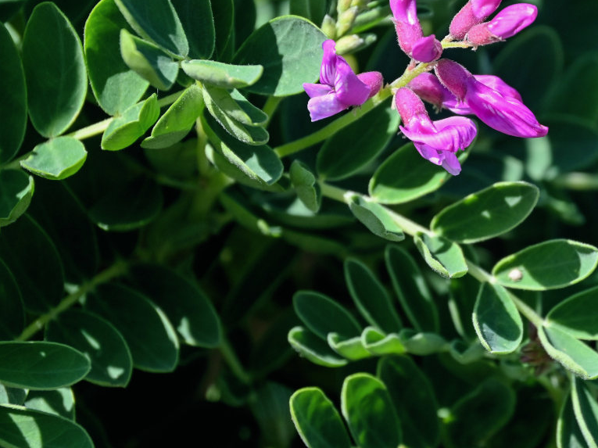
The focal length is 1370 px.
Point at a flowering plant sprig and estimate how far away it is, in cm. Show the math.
Pixel: (435, 68)
Edge pixels: (308, 105), (533, 20)
Apparent span = √((533 − 308)² + (105 − 20)²) = 241 px
Actual span ≈ 3.3 cm
Depth = focal length × actual span / apparent span = 1370 × 3.3 / 241 = 18.8 cm
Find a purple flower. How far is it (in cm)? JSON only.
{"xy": [406, 2], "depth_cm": 19.2}
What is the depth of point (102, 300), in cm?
22.0
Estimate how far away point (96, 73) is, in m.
0.197
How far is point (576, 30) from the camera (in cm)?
29.5
